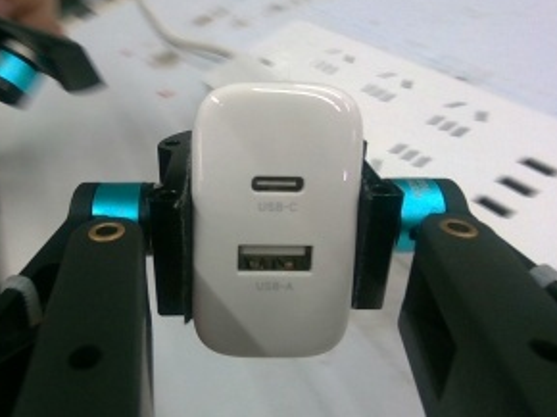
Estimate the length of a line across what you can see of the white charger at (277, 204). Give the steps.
Real size ~ 5.2 cm
Endpoints: (277, 83), (277, 356)
Size in pixels = 356 - 83 = 273 px
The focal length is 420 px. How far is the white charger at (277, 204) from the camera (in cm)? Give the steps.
Depth = focal length * real size / size in pixels = 420 * 5.2 / 273 = 8.0 cm
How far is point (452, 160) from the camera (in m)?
0.181
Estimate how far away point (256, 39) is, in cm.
35.3
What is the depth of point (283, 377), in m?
0.168
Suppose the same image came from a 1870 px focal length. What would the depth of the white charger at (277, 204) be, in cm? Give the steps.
Depth = focal length * real size / size in pixels = 1870 * 5.2 / 273 = 35.6 cm
